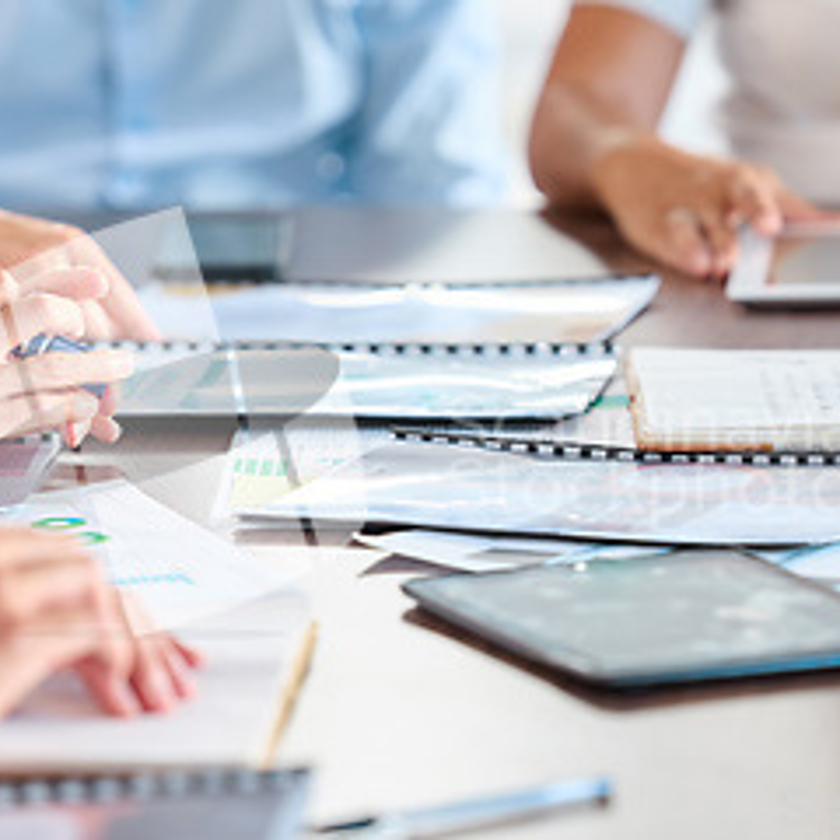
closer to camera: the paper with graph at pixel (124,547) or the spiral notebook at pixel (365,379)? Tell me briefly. The paper with graph is closer to the camera.
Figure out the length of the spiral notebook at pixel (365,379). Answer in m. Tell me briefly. Roughly 0.29 m.
